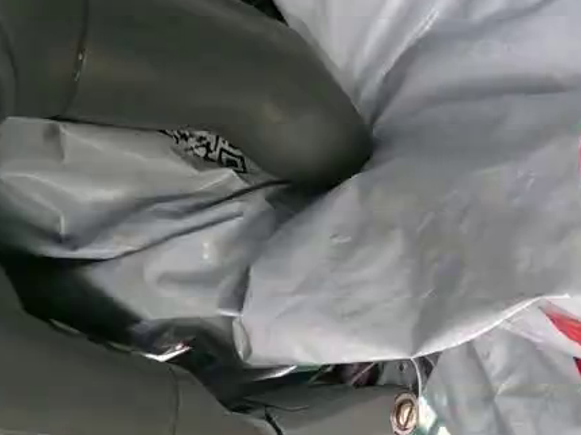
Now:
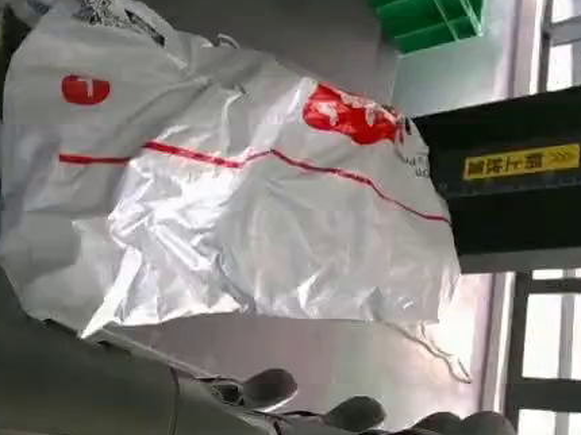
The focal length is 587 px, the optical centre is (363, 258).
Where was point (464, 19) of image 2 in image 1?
out of view
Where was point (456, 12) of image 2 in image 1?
out of view
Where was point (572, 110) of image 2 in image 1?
out of view
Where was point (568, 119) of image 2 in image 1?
out of view
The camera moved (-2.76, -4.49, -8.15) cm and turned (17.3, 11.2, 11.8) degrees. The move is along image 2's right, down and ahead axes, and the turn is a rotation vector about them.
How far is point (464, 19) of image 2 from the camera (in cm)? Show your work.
Same point in image 1: out of view, so can't triangulate
Estimated depth ≈ 65.5 cm
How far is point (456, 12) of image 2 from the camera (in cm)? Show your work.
Same point in image 1: out of view, so can't triangulate
Estimated depth ≈ 65.1 cm
